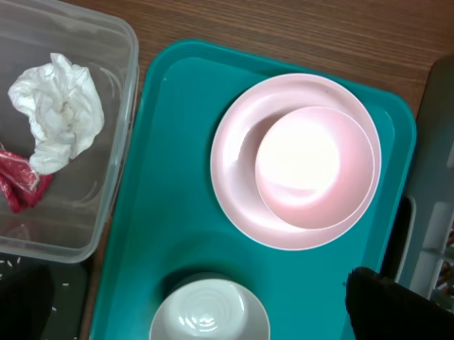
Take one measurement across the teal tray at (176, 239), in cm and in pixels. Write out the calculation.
Physical span ≈ 30.2 cm
Edges: (122, 184), (385, 247)
Apparent span = √((385 - 122)² + (247 - 184)²) = 270 px
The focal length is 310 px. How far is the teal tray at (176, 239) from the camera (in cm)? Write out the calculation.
Distance = focal length × physical span / apparent span = 310 × 30.2 / 270 = 34.7 cm
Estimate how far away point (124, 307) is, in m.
0.338
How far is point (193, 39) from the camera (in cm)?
32.6
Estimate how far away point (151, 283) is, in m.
0.339
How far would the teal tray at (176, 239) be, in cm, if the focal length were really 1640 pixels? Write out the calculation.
Distance = focal length × physical span / apparent span = 1640 × 30.2 / 270 = 183.4 cm
